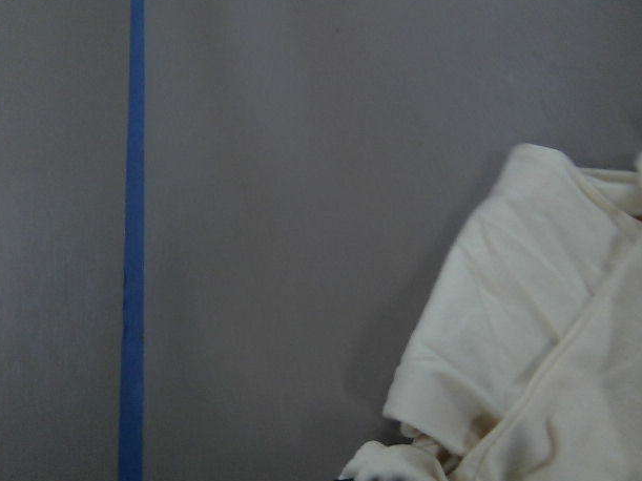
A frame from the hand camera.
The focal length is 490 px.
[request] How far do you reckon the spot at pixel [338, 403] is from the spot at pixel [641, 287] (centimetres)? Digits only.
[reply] 13.9
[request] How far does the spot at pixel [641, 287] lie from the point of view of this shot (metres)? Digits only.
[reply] 0.206
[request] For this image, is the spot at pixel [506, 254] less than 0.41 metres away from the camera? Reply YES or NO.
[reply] YES.
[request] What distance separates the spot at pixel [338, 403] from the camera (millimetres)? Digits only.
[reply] 212
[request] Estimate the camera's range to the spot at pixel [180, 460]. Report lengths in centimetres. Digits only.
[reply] 21.0
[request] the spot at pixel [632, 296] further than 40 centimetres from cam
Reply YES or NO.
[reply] NO.
